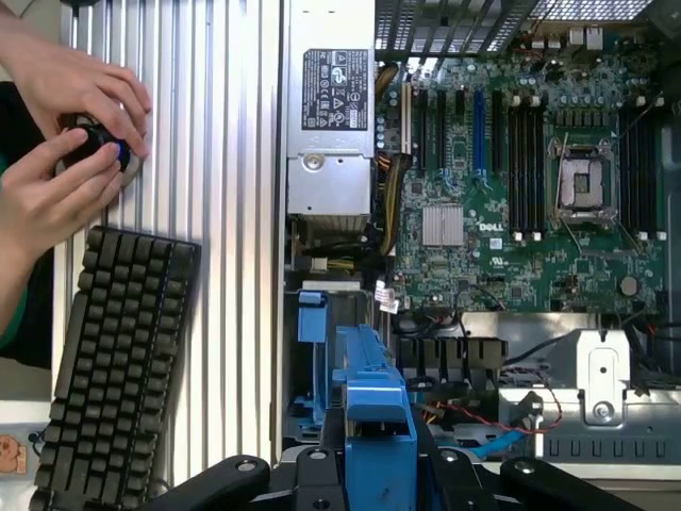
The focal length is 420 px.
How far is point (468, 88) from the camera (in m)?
0.46
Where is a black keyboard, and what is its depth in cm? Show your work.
Position in the image: (135, 282)
Endpoints: (61, 366), (168, 389)
Apparent size = √((168 - 61)² + (389 - 366)²) = 109 px
Real size ≈ 11.7 cm
Depth = focal length · real size / apparent size = 420 · 11.7 / 109 = 45.1 cm
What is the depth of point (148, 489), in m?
0.46
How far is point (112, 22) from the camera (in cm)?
49.3
